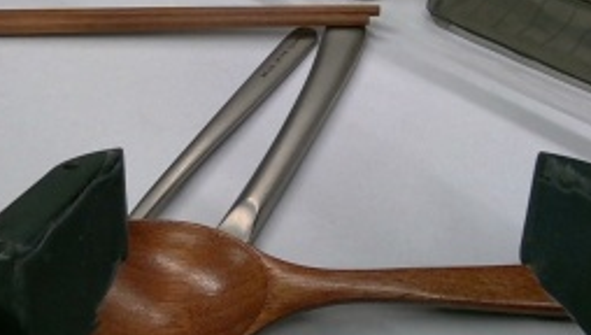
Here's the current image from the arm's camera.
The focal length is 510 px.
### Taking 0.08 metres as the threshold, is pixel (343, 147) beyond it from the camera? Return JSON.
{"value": true}

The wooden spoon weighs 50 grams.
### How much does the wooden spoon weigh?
The wooden spoon weighs 50 grams.

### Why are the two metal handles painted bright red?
The metal handles aren't red; they are a plain silver-grey.

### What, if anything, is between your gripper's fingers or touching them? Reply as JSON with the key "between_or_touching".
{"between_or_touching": "wooden spoon"}

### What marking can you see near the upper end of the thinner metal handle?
small dark lettering

